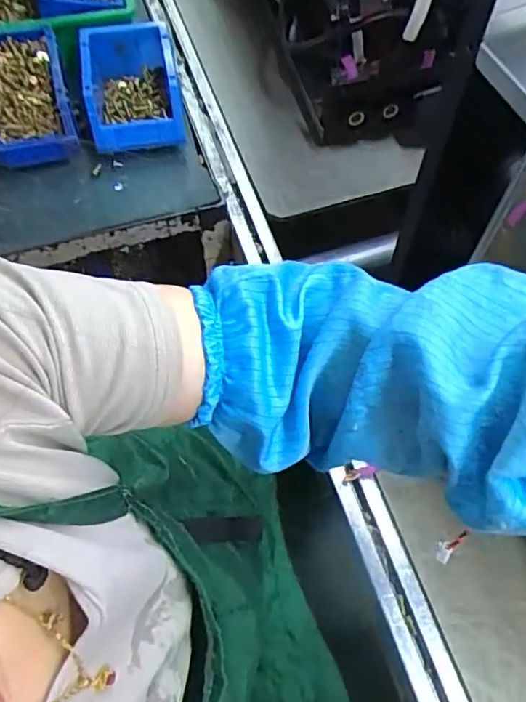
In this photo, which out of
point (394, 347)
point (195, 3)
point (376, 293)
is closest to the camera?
point (394, 347)

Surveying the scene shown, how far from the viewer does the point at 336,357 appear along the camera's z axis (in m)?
0.287

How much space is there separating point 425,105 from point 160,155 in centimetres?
32.4

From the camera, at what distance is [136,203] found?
26.16 inches

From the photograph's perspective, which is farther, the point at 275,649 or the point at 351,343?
the point at 275,649

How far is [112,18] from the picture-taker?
0.696m

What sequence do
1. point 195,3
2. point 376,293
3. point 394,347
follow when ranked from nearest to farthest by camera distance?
point 394,347 → point 376,293 → point 195,3

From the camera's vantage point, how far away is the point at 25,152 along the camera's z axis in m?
0.652

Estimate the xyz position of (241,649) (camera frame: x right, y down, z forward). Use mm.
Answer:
(-19, 276, 530)

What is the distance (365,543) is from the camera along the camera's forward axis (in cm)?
53.4

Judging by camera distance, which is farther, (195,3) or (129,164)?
(195,3)

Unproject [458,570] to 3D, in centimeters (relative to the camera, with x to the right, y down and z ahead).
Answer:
(17.7, 19.8, 51.2)

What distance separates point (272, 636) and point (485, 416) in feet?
1.523

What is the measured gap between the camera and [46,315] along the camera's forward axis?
0.812 ft

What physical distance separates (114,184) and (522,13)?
0.465 meters

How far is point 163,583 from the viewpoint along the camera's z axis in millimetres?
296

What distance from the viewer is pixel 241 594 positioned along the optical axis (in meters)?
0.564

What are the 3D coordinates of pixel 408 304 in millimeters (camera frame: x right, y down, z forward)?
(68, -21, 262)

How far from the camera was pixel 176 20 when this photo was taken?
2.727 feet

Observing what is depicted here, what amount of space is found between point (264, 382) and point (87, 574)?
0.386 ft

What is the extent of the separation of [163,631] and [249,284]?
185 mm

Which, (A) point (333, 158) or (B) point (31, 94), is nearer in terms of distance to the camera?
(B) point (31, 94)

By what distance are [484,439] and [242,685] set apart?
15.32 inches
